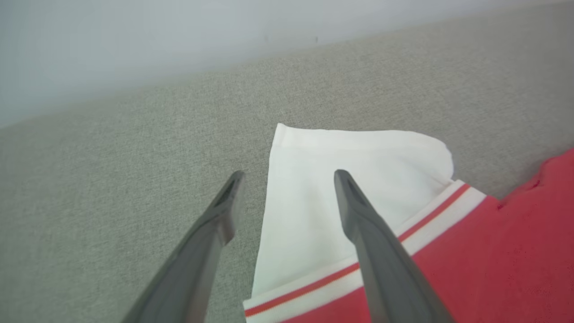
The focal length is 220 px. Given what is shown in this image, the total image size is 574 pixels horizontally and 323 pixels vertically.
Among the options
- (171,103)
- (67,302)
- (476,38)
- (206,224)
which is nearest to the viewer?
(206,224)

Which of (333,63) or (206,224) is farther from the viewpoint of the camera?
(333,63)

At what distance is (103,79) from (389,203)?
0.423m

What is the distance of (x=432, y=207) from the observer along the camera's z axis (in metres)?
0.148

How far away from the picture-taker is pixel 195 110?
0.190 m

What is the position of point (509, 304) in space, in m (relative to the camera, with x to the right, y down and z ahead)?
(0.134, 0.081, 0.122)

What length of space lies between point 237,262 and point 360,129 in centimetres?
13.5

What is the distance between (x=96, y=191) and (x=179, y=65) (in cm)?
25.8

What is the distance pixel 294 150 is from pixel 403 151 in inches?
3.32

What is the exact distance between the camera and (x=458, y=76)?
8.00 inches

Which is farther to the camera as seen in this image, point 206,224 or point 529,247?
point 529,247

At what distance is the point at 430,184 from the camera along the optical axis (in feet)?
0.512

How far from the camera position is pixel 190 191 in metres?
0.156

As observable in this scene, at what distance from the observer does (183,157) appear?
16.9cm

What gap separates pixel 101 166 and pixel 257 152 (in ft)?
0.413

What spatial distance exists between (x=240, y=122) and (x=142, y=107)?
0.095 metres

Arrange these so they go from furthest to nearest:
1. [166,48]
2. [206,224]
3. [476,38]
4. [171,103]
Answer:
[166,48], [476,38], [171,103], [206,224]

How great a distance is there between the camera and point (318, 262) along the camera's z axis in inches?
5.39

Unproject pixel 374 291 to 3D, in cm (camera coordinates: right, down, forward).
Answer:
(2.6, 3.6, 6.4)

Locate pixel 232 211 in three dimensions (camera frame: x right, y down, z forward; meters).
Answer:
(-0.022, 0.016, 0.087)

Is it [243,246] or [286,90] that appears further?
[286,90]

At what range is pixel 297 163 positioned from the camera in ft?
0.538

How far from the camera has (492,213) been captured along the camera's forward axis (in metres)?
0.145
